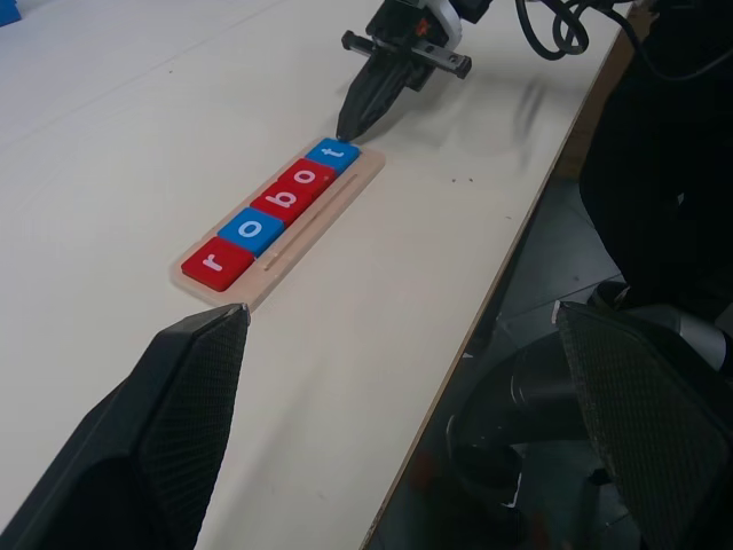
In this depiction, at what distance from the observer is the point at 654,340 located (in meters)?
0.074

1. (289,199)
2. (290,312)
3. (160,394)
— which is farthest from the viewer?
(289,199)

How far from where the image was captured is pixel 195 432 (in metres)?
0.072

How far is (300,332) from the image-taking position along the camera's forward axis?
0.255 metres

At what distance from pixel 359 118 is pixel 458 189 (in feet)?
0.316

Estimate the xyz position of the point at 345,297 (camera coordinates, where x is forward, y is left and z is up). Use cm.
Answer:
(27.2, 1.3, -1.7)

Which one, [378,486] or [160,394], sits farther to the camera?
[378,486]

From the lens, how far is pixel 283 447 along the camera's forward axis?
0.214 m

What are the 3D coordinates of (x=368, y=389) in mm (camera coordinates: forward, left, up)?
(234, -1, -62)

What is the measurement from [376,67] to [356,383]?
251 millimetres

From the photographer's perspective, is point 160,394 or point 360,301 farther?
point 360,301

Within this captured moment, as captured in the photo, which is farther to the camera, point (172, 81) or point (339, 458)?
point (172, 81)

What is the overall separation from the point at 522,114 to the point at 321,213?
220 mm

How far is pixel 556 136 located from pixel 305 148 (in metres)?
0.211

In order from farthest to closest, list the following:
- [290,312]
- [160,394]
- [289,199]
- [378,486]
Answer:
[289,199], [290,312], [378,486], [160,394]

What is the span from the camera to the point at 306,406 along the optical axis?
0.746 feet

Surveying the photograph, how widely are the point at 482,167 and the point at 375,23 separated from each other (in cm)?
14.0

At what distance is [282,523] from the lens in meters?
0.192

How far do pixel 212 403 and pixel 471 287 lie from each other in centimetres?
21.9

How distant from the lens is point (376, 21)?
35.6cm

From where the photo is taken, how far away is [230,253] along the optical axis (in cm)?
28.1

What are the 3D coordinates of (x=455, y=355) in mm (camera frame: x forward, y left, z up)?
(248, -48, -47)

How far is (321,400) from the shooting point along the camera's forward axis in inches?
9.03
